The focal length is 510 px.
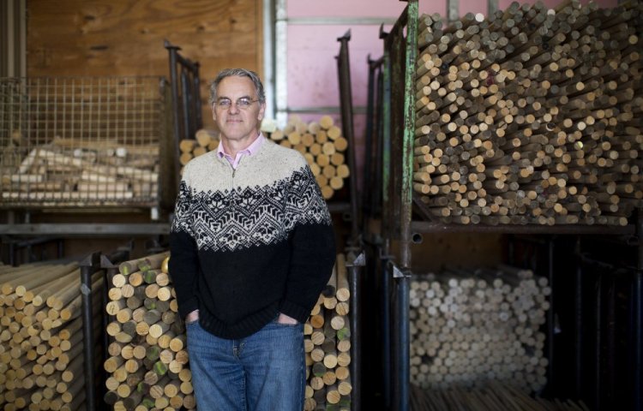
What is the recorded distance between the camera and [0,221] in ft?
15.0

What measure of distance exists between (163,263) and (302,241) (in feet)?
3.27

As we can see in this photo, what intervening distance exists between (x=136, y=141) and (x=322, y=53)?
1.91 metres

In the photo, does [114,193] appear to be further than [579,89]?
Yes

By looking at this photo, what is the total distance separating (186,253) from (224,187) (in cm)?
37

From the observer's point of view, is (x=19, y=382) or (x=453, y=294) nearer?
(x=19, y=382)

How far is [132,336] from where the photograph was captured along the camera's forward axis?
9.15 feet

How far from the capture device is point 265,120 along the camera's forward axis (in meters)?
3.95

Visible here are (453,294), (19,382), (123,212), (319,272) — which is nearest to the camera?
(319,272)

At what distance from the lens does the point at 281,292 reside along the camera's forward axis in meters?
2.33

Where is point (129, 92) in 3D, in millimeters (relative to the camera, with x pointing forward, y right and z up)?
(4738, -1789, 1056)

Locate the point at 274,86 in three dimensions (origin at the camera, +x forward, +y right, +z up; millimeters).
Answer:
(4793, -439, 1124)

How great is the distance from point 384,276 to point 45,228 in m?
2.70

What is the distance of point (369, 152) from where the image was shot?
456 centimetres

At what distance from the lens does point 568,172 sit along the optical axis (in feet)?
10.3

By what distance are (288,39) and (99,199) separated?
7.30ft

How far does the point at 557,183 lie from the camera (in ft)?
10.1

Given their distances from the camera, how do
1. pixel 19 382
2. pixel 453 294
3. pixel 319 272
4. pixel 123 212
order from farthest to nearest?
pixel 123 212
pixel 453 294
pixel 19 382
pixel 319 272

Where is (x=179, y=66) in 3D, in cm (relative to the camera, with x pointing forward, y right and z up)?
(493, -137, 135)

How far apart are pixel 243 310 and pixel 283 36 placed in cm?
321

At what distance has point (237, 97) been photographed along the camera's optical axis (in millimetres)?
2350

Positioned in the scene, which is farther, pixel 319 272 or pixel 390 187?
pixel 390 187

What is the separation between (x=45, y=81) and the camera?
479 cm
